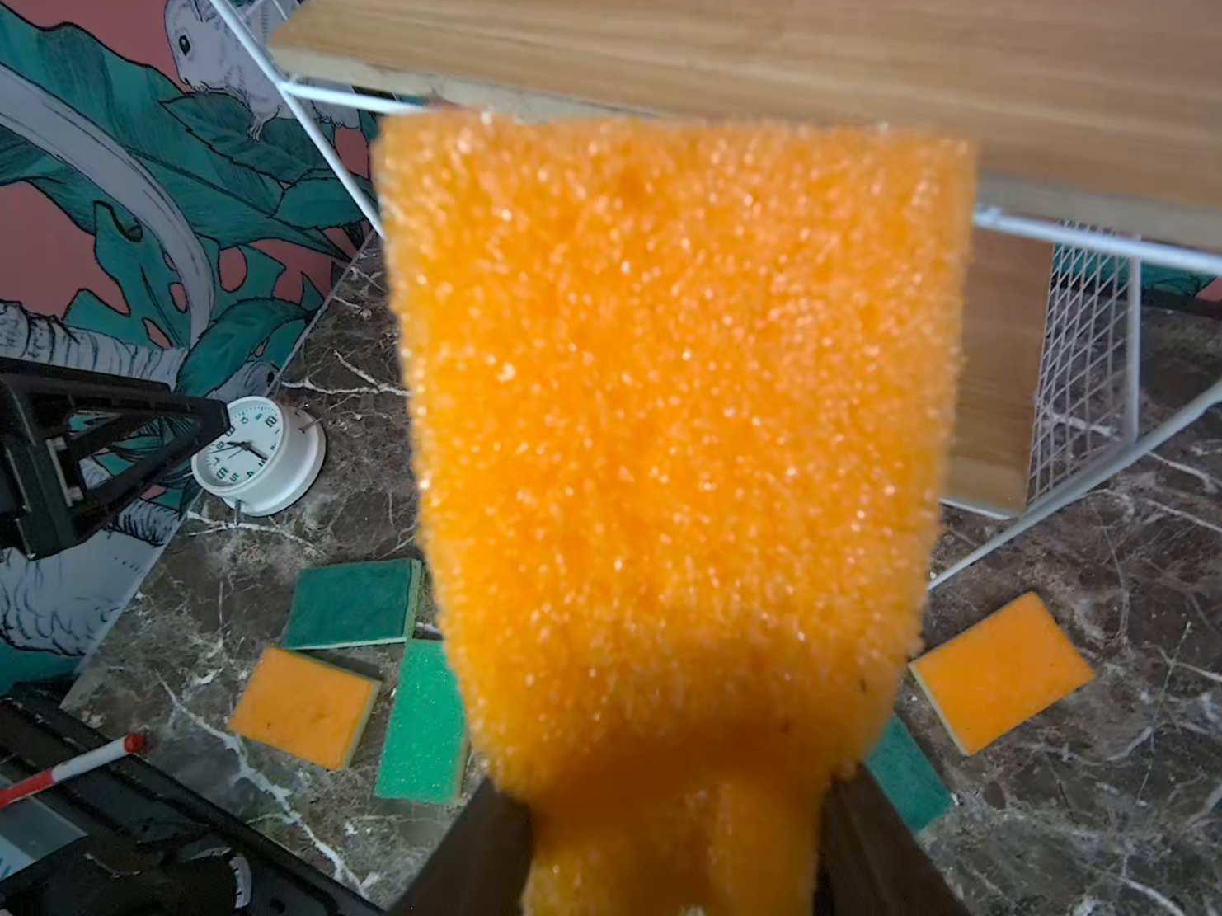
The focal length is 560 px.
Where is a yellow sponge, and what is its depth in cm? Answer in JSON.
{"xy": [303, 711], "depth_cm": 48.8}
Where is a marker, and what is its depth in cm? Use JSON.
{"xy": [132, 742], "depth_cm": 50.4}
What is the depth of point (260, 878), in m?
0.453
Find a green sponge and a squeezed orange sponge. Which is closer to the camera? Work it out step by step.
Green sponge: at (358, 601), depth: about 52.3 cm
Squeezed orange sponge: at (1012, 666), depth: about 43.5 cm
Compare the depths: 43.5 < 52.3
Answer: squeezed orange sponge
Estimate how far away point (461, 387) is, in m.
0.061
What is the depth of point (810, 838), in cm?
7.1
